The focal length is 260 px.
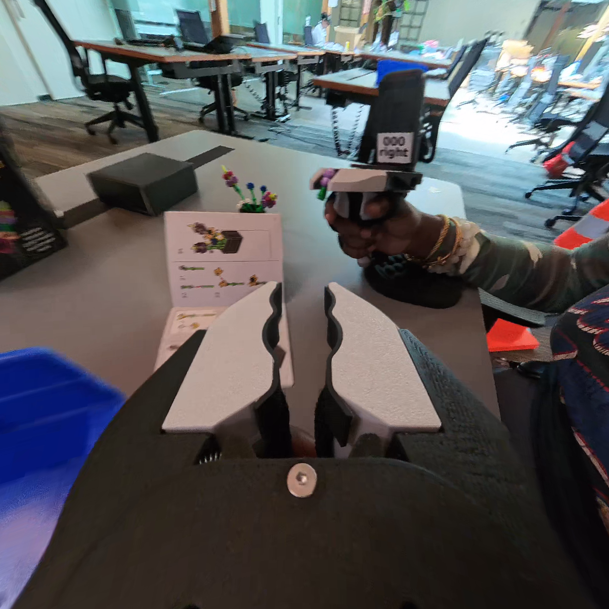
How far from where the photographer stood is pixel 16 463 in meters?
0.16

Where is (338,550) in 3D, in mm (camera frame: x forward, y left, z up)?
(41, -6, -39)

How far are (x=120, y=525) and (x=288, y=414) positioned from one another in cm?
17.6

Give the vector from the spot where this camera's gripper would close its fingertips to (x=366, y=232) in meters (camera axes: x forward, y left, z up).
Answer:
(0.129, -0.067, 0.068)

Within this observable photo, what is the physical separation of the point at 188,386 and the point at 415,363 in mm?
68

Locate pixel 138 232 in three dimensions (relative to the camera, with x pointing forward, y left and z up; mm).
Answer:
(372, 241, 105)

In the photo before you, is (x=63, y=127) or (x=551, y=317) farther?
(x=63, y=127)

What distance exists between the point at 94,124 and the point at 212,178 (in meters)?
3.65

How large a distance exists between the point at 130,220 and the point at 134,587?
18.15 inches

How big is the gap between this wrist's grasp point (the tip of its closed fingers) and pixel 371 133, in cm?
183.7

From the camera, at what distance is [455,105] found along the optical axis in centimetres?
493.6

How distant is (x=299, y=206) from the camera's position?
0.47 metres

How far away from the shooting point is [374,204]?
22.9 cm

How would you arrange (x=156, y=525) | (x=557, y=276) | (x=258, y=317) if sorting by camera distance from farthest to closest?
(x=557, y=276)
(x=258, y=317)
(x=156, y=525)

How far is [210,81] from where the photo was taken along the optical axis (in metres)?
2.82

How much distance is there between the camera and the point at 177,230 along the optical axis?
0.27m

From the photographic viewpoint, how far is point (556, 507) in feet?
0.61

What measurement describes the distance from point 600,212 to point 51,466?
1.38 m

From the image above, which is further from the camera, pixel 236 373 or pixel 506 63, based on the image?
pixel 506 63

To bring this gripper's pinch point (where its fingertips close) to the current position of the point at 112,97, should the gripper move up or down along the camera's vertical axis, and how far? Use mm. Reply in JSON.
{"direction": "up", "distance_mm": 1972}

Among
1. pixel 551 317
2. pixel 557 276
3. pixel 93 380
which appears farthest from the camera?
pixel 551 317

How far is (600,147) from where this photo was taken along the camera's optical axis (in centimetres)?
214.6

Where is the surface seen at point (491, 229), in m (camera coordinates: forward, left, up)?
(2.000, -1.466, 0.585)

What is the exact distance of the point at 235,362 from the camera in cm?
8.1

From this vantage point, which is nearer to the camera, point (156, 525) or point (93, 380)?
point (156, 525)

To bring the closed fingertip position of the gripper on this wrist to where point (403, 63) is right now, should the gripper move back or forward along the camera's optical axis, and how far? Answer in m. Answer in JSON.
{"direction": "forward", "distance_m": 1.370}

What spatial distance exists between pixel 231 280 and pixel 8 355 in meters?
0.18
